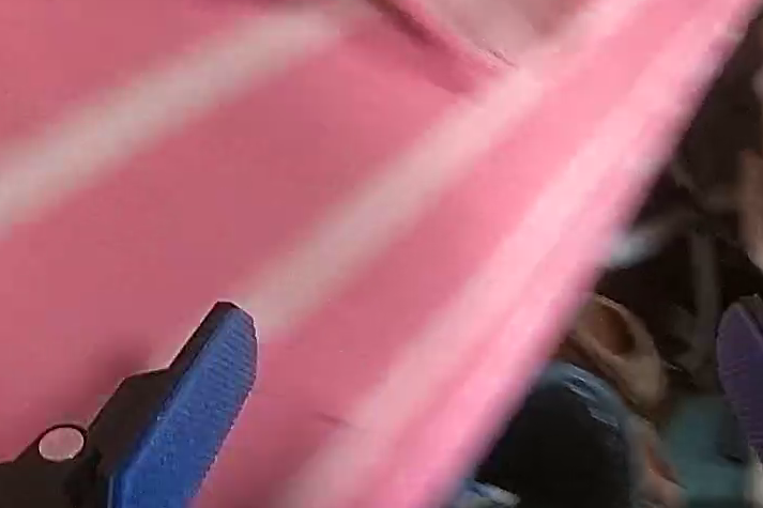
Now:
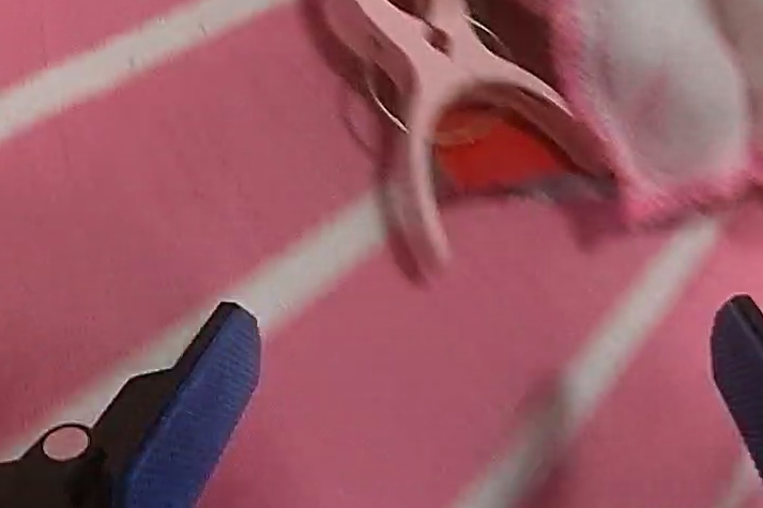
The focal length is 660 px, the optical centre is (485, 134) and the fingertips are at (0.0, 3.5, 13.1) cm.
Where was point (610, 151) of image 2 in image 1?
out of view
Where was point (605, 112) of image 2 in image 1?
out of view
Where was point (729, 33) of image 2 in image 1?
out of view
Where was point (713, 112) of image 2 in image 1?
out of view
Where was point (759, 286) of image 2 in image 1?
[372, 94]
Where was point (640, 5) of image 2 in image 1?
out of view
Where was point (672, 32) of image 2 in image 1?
out of view
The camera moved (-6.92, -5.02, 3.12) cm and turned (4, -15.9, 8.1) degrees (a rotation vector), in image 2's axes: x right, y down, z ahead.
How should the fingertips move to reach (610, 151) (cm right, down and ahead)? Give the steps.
Same point in image 1: out of view, so can't triangulate
Depth by eye ≈ 16.5 cm
Right of the camera = (x - centre x) · depth / focal length = (610 - 485) · 16.5 / 660 = 3.1 cm
Down from the camera = (y - centre y) · depth / focal length = (151 - 134) · 16.5 / 660 = 0.4 cm
Offset = (right, down, depth) - fingertips = (3.1, 0.4, 16.5) - (0.0, 3.5, 13.1) = (3.1, -3.1, 3.4) cm
If I closed now, would that point be between the fingertips? no
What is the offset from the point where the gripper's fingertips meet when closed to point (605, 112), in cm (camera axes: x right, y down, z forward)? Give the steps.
Same point in image 1: out of view, so can't triangulate
Depth by eye ≈ 16.5 cm
Right of the camera = (x - centre x) · depth / focal length = (605 - 485) · 16.5 / 660 = 3.0 cm
Down from the camera = (y - centre y) · depth / focal length = (112 - 134) · 16.5 / 660 = -0.6 cm
Offset = (right, down, depth) - fingertips = (3.0, -0.6, 16.5) - (0.0, 3.5, 13.1) = (3.0, -4.1, 3.4) cm
If I closed now, would that point be between the fingertips? no
